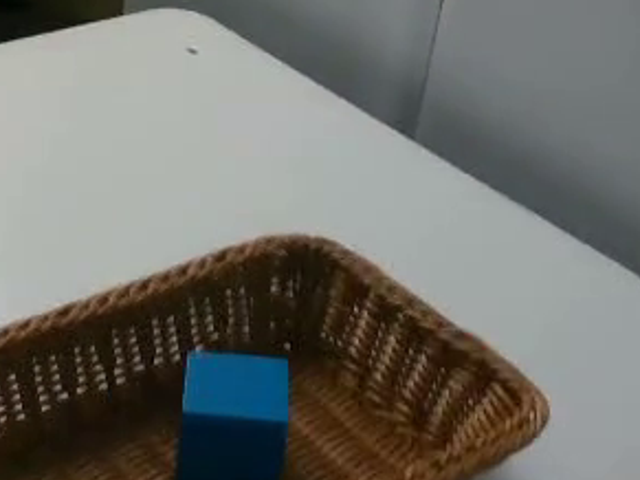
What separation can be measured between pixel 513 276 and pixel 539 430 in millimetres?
241

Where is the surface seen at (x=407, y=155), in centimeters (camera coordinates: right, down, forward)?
(6.3, -6.1, 99.8)

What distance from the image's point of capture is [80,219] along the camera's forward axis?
33.91 inches

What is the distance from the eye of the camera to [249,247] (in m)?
0.74

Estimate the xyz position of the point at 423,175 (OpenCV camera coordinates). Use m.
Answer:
(0.073, -0.046, 0.976)

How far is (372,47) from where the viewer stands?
43.82 inches

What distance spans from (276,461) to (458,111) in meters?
0.48

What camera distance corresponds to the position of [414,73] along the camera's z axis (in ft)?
3.56

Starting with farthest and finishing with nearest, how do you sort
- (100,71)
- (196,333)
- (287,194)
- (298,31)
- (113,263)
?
1. (298,31)
2. (100,71)
3. (287,194)
4. (113,263)
5. (196,333)

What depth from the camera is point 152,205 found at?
887mm

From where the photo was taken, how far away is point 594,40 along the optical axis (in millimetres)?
943

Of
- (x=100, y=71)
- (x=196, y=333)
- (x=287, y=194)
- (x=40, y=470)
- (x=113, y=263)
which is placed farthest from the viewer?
(x=100, y=71)

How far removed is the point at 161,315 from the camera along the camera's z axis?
0.70 metres

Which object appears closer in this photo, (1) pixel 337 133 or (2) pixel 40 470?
(2) pixel 40 470

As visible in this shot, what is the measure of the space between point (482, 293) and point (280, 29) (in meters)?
0.43

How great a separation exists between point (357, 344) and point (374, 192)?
0.22 m

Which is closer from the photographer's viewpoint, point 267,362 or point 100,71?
point 267,362

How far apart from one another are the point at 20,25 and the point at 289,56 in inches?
63.14

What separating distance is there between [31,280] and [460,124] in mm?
401

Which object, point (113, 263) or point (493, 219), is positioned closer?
point (113, 263)

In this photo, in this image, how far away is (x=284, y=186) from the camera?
3.069ft

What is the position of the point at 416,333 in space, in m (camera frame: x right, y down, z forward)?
(0.051, 0.050, 0.716)

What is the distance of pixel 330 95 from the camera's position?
106.3 cm
